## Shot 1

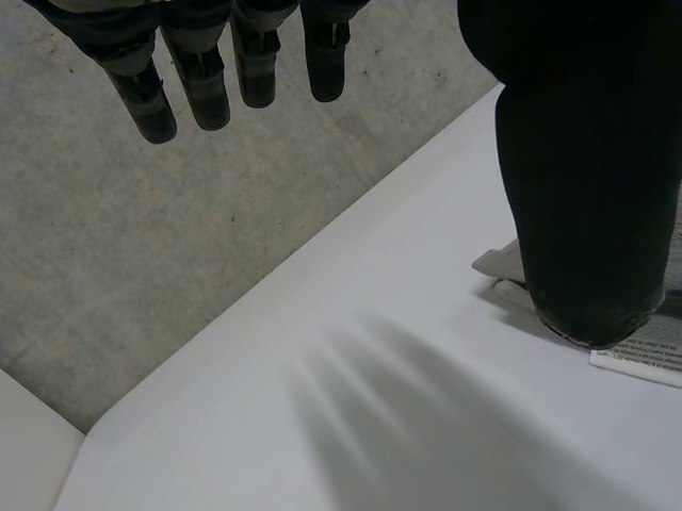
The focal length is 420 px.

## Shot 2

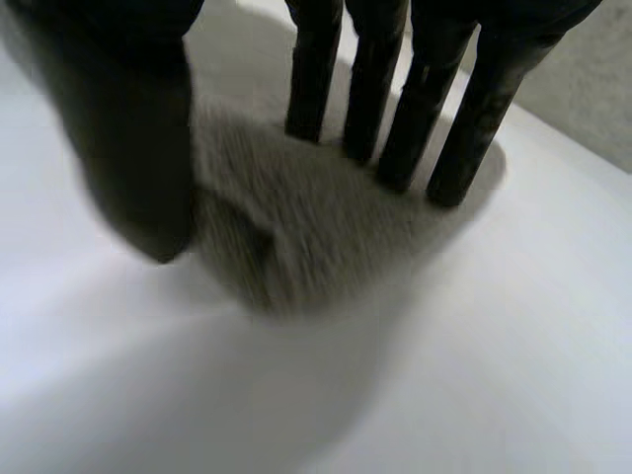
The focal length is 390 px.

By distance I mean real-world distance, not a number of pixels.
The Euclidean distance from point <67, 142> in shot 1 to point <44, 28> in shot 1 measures 14 centimetres.
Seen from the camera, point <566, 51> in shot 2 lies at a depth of 54 centimetres.
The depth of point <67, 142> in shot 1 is 54 centimetres.
